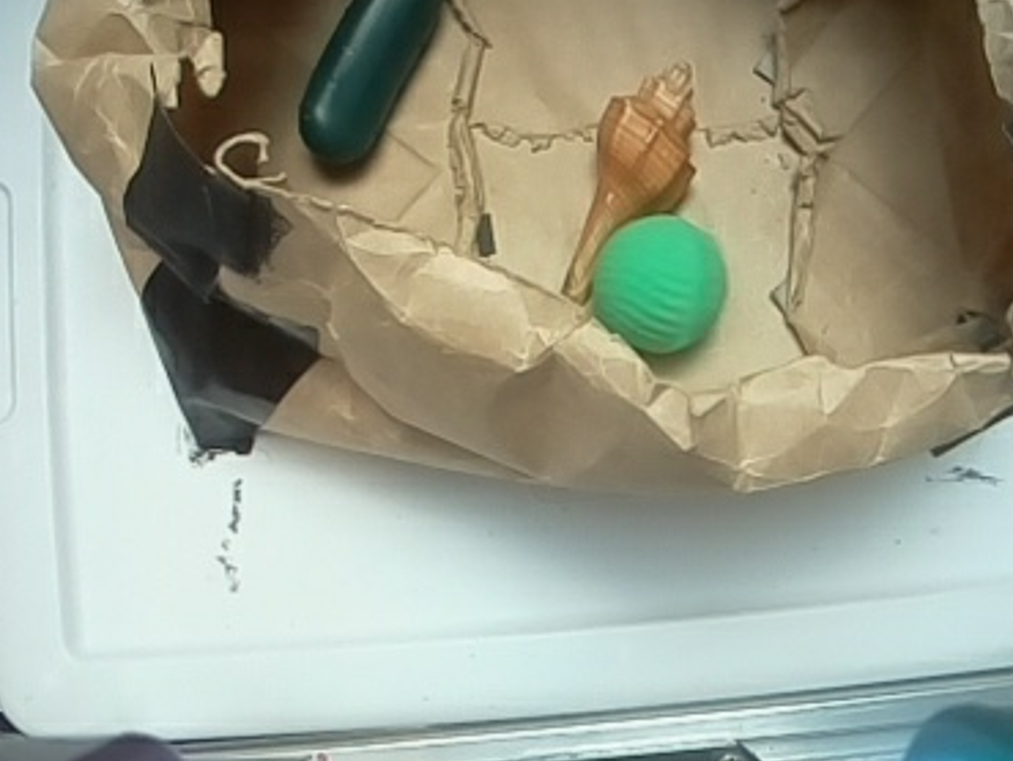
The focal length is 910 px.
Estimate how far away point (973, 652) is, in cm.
27.2
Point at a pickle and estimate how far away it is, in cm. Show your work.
Location: (373, 56)
Edge pixels: (328, 39), (409, 80)
Size in pixels = √((409 - 328)² + (80 - 39)²) = 91 px
Real size ≈ 2.7 cm
Depth = focal length × real size / size in pixels = 910 × 2.7 / 91 = 27.0 cm
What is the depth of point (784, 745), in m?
0.270
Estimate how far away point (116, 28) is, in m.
0.199
